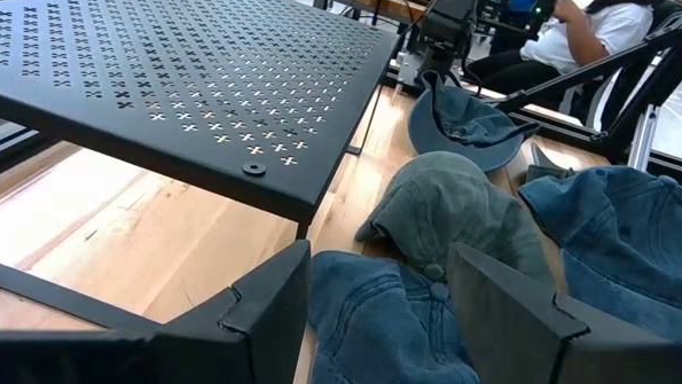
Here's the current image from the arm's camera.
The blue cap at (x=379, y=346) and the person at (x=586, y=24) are two thousand one hundred fifty-five millimetres apart.
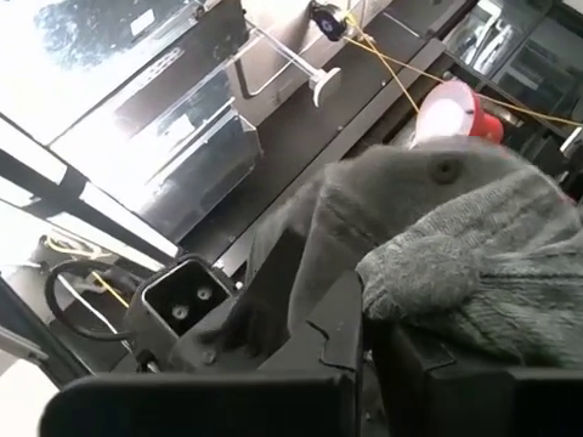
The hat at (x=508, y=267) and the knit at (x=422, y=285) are twenty-one millimetres apart.
